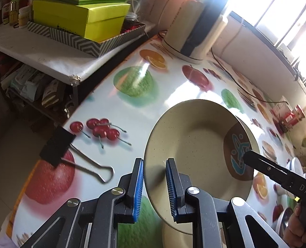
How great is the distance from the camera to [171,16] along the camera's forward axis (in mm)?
475

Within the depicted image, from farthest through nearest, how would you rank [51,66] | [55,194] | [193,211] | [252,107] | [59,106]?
[59,106] → [252,107] → [51,66] → [55,194] → [193,211]

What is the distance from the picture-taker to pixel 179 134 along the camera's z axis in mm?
144

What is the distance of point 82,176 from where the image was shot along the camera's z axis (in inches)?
5.84

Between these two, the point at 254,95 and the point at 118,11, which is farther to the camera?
the point at 254,95

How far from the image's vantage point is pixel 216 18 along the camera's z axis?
0.232 metres

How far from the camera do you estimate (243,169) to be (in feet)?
0.502

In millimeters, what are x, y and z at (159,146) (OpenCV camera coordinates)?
(6, 20, 129)

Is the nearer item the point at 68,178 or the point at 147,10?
the point at 68,178

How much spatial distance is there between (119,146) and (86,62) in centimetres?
18.7

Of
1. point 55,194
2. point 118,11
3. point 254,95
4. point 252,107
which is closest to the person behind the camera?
point 55,194

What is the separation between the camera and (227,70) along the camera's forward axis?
504 millimetres

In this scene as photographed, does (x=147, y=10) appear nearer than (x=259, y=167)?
No

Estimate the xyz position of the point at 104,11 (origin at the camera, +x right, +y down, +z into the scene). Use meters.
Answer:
(-0.103, -0.238, 0.231)

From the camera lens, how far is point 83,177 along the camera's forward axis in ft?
0.489

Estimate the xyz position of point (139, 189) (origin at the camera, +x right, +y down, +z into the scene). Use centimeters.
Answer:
(-0.8, 4.2, 8.7)

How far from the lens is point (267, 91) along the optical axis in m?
0.574

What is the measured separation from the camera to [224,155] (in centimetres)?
15.9

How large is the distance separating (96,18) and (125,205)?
1.055ft

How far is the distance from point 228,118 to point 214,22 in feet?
0.754

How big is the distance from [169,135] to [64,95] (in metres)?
0.488

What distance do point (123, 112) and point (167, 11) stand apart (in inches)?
20.24

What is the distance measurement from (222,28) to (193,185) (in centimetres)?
40.4
